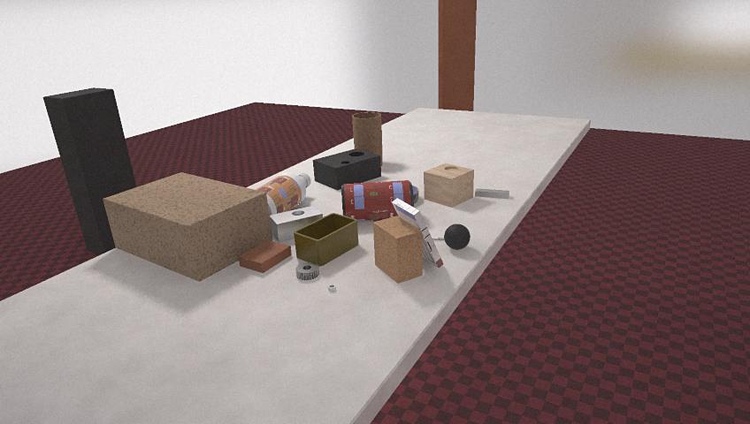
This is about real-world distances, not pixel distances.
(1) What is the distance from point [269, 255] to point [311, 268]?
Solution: around 7.6 cm
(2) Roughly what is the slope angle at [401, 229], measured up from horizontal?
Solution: around 0°
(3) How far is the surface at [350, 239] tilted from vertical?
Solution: around 0°
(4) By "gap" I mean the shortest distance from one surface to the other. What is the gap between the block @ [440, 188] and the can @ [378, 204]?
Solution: around 5.6 cm
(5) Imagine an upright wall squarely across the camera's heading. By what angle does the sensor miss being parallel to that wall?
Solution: around 23°
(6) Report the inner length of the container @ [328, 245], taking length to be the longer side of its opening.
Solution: around 8.4 cm
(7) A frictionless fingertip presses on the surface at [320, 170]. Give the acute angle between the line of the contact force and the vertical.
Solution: around 90°
